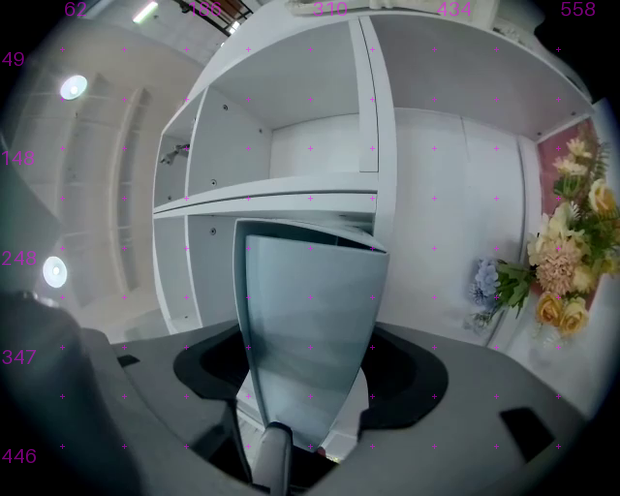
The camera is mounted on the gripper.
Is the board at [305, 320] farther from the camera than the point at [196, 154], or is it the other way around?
Probably the point at [196, 154].
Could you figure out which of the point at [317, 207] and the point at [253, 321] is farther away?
The point at [317, 207] is the more distant one.
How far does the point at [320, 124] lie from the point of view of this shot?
Roughly 0.331 meters.
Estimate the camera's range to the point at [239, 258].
The point at [239, 258] sits about 0.063 meters away.
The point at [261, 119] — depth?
Roughly 0.328 meters from the viewpoint.
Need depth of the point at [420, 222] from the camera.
Approximately 0.282 meters.
